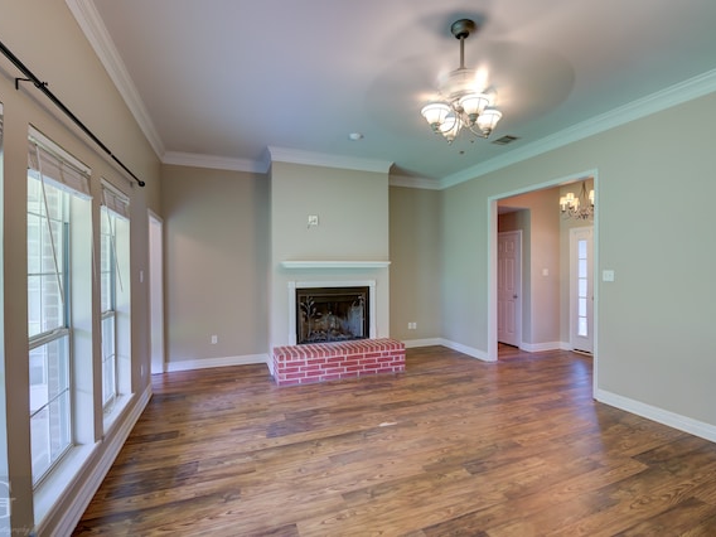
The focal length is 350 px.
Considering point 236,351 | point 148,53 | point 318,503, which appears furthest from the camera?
point 236,351

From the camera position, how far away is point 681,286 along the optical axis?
2849 mm

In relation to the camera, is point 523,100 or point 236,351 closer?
point 523,100

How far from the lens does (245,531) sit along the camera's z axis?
1.82 meters

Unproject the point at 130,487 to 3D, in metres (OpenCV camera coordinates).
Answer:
(-1.41, 1.36, 2.21)

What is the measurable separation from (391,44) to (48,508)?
124 inches

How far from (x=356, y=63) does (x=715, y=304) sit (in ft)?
10.9

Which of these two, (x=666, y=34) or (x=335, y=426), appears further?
(x=335, y=426)

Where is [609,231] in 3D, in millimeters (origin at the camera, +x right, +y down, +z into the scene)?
(2497, -369, 3382)

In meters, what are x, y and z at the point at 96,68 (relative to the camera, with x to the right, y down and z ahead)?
(-1.66, -1.28, 2.27)

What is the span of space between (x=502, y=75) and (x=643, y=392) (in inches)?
121

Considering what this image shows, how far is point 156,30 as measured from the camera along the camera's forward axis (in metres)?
2.22

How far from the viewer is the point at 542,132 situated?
149 inches

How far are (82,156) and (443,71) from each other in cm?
245

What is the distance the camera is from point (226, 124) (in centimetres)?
363

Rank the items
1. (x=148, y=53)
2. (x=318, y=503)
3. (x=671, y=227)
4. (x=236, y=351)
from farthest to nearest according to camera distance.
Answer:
1. (x=236, y=351)
2. (x=671, y=227)
3. (x=148, y=53)
4. (x=318, y=503)

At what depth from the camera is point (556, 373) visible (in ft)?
14.4

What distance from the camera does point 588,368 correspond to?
4.61 m

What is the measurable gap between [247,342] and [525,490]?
387cm

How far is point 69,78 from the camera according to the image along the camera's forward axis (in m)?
1.90

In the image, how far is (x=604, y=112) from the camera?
10.7ft

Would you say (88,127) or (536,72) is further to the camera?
(536,72)

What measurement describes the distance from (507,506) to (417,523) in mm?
553
